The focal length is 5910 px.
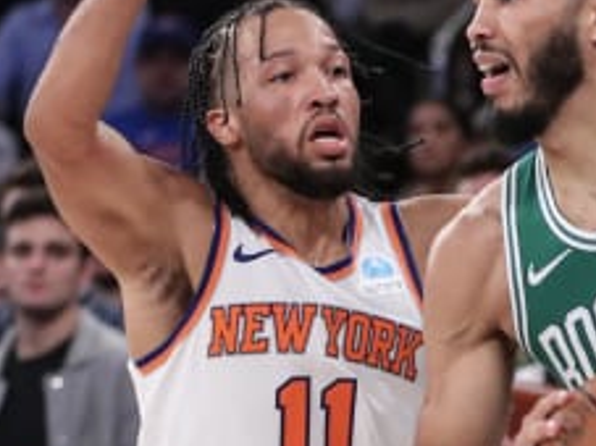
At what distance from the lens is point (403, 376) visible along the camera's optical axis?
11574mm

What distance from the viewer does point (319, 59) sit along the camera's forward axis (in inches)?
468

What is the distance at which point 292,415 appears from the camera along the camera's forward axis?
11.4 metres

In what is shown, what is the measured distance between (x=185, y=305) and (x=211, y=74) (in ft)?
2.26

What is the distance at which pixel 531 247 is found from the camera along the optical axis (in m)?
10.2

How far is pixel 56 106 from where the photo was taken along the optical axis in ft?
37.1

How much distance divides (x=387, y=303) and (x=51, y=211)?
7344 mm

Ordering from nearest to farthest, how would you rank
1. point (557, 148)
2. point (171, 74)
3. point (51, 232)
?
point (557, 148) < point (51, 232) < point (171, 74)

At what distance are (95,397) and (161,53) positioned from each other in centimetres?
580

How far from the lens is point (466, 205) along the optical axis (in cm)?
1176

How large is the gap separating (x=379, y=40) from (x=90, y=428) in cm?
678

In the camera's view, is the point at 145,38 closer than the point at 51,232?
No

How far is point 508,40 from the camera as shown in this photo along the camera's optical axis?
33.9ft

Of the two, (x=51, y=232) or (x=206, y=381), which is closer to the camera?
(x=206, y=381)

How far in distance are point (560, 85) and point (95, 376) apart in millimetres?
8601

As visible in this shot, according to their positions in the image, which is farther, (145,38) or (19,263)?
(145,38)

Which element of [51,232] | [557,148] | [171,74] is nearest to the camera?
[557,148]

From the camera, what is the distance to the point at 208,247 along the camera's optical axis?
1162 cm

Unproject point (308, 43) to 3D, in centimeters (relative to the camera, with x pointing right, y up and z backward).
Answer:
(2, 36, -1189)

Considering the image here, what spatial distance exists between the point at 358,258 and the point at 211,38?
70 cm

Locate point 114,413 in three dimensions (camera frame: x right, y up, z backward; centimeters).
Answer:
(-58, -60, -1880)

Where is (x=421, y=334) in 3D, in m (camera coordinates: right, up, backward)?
(0.24, -0.22, -11.64)

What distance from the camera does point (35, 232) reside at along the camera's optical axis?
62.2ft
